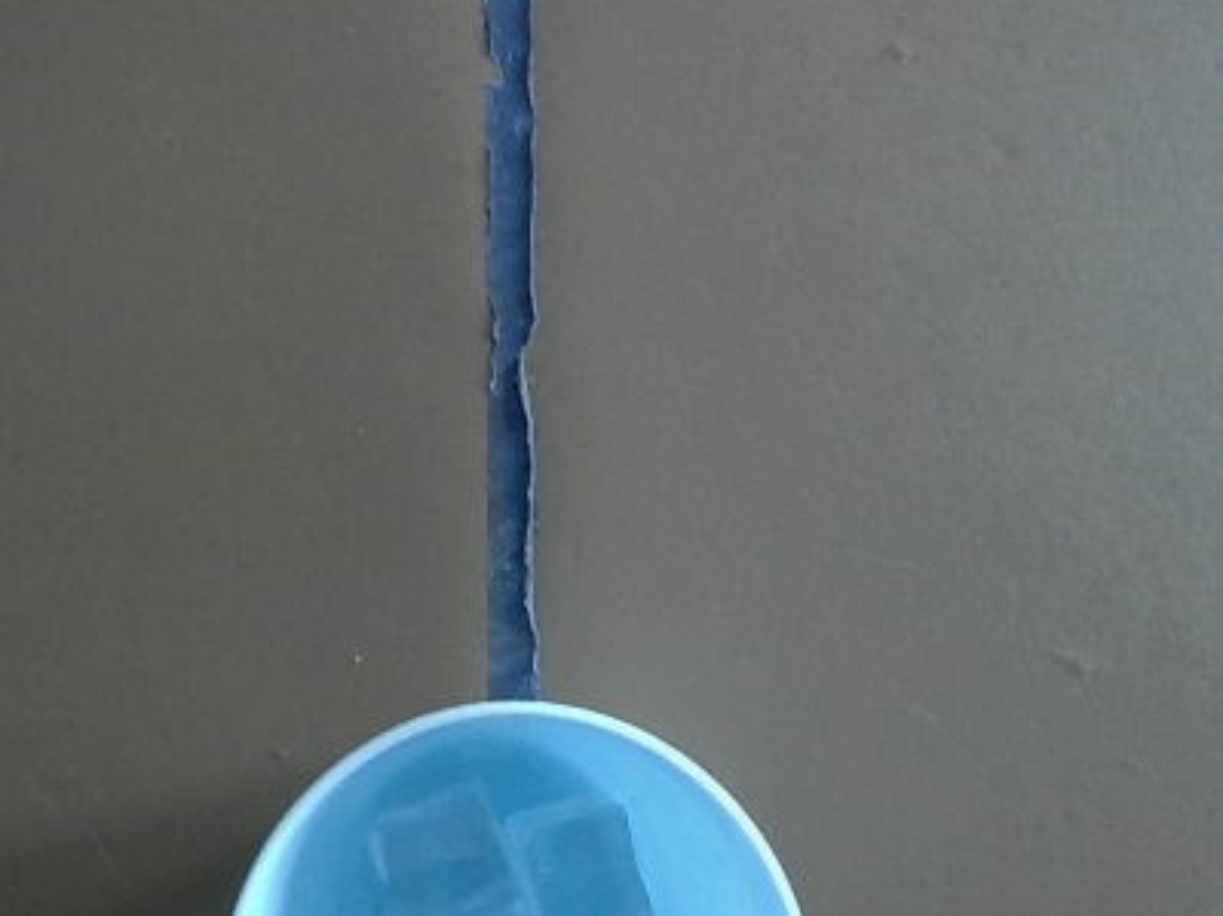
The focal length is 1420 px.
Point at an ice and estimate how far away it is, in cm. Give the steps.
Location: (574, 847)
Edges: (532, 894), (635, 864)
Size in the image = sqrt((635 - 532)^2 + (894 - 864)^2) = 107 px
Physical size: about 1.9 cm
Distance from the camera = focal length * physical size / size in the image = 1420 * 1.9 / 107 = 25.2 cm
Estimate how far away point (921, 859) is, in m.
0.27
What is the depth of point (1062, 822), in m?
0.27
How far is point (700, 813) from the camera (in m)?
0.20
